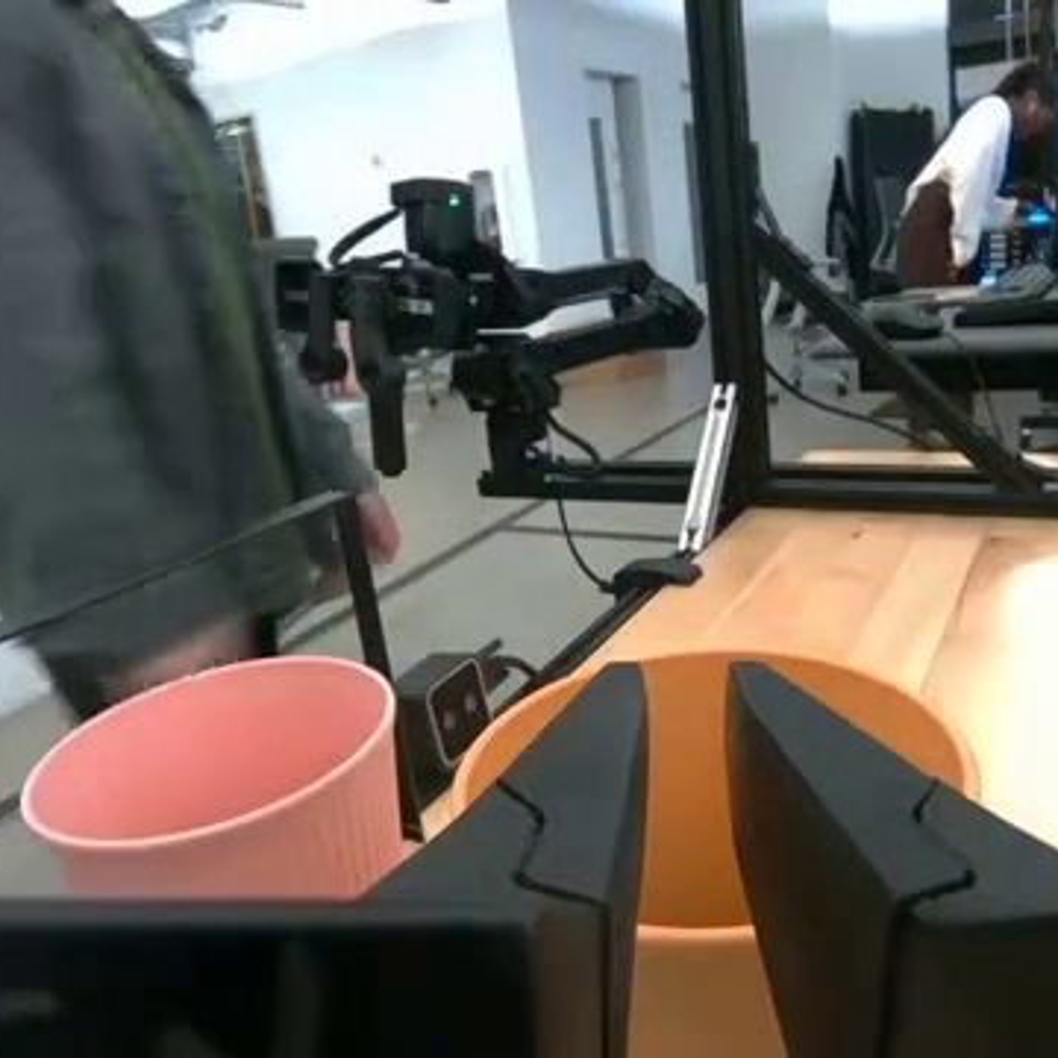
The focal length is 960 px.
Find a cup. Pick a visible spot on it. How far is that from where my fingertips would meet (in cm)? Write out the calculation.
Where the fingertips would meet: at (703, 701), depth ≈ 10.9 cm
Cup: at (213, 794), depth ≈ 24.6 cm
Forward = object depth - fingertip depth = 24.6 - 10.9 = 13.7 cm
Right of the fingertips ≈ -11.3 cm
Down from the fingertips ≈ 4.8 cm
Distance = sqrt(forward^2 + right^2 + down^2) = sqrt(13.7^2 + (-11.3)^2 + 4.8^2) = 18.4 cm
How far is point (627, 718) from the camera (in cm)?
8.9
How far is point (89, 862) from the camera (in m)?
0.191
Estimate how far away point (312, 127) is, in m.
4.782
